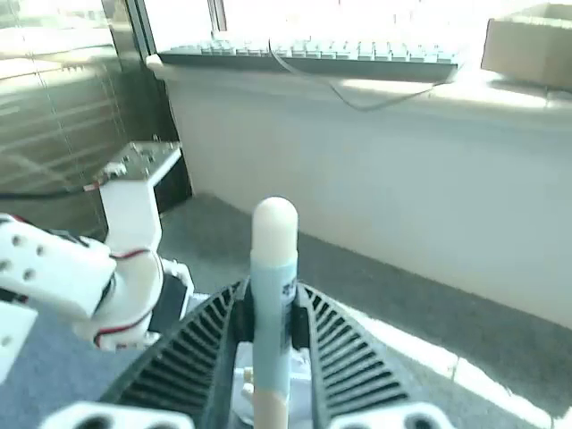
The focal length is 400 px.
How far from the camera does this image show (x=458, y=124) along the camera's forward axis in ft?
1.46

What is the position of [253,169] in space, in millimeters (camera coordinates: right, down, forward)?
(-75, -80, 702)

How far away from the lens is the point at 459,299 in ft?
1.76

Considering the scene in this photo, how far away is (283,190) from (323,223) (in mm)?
88

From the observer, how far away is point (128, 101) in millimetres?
719

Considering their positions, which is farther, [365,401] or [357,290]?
[357,290]

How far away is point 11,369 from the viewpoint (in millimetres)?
512

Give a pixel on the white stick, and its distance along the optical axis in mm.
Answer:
(273, 242), 111 mm

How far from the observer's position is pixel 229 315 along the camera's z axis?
4.27 inches

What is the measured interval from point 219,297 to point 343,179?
48.7cm

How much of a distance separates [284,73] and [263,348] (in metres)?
0.45

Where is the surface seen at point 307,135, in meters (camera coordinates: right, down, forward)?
(0.017, -0.116, 0.587)

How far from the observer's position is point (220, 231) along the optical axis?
2.400 ft

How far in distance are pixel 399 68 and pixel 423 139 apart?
3.57 inches

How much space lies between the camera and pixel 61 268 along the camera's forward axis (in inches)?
6.88

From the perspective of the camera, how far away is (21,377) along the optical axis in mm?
500

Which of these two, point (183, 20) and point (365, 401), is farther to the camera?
point (183, 20)

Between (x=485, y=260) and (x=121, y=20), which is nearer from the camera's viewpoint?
(x=485, y=260)
